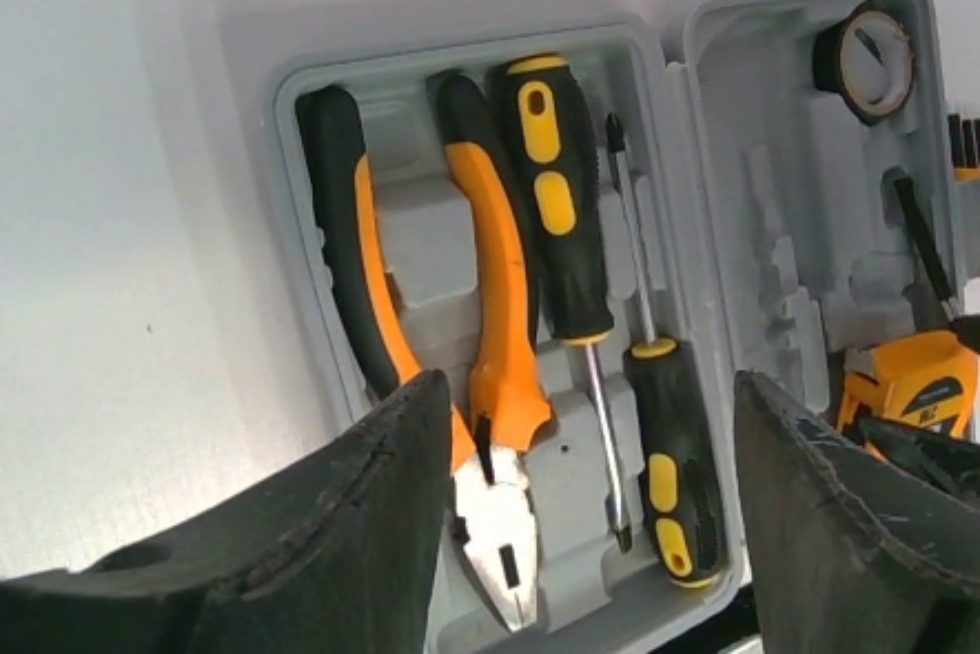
Query: Would rotating the camera to the right push the grey case near [761, 231] further from the centre of view?
Result: No
Query: If a marble started at the grey case near [761, 231] and rolled straight toward the left edge of the photo, would it cross the photo's centre line?
Result: Yes
